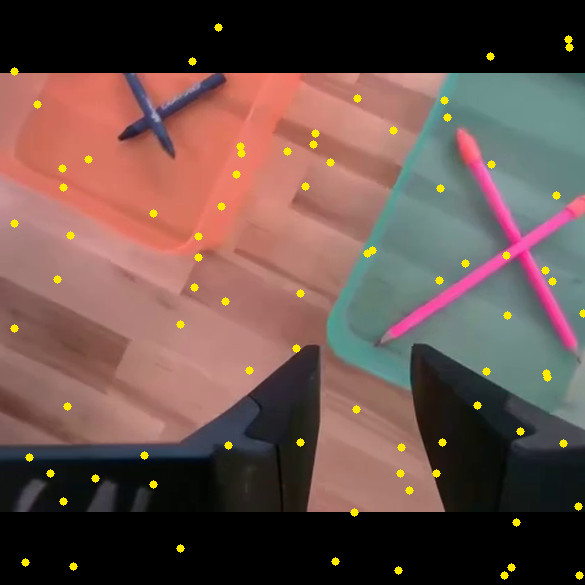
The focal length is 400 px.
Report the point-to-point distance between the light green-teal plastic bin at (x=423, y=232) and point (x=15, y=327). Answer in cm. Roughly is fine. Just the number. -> 31
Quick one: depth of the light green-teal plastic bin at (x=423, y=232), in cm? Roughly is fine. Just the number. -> 28
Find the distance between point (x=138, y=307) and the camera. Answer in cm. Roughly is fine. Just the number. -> 30
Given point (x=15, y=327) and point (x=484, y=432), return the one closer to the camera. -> point (x=484, y=432)
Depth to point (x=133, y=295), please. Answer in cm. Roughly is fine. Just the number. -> 30
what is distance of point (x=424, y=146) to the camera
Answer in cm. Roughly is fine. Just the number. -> 28
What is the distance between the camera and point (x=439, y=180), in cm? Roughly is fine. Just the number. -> 28
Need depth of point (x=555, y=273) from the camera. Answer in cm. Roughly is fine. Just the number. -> 27
